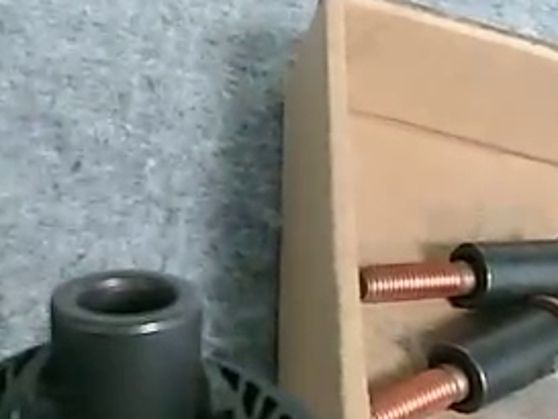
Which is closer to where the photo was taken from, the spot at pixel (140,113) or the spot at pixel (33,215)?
spot at pixel (33,215)
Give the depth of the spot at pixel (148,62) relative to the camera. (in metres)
0.27
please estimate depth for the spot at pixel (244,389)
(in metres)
0.12
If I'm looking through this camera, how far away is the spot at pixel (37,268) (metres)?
0.21
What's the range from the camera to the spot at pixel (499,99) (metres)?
0.28
